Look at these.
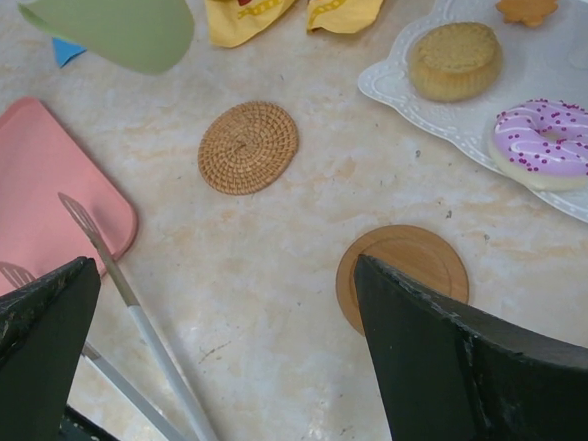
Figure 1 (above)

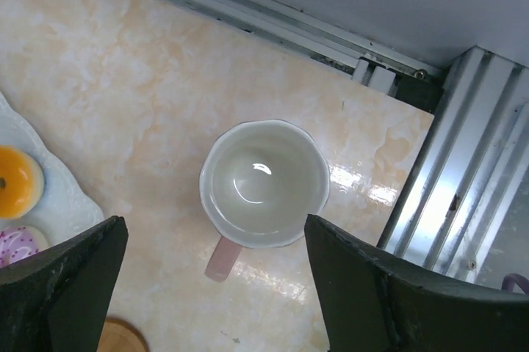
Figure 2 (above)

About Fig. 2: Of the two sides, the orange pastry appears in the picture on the left.
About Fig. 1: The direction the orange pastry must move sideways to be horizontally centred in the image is left.
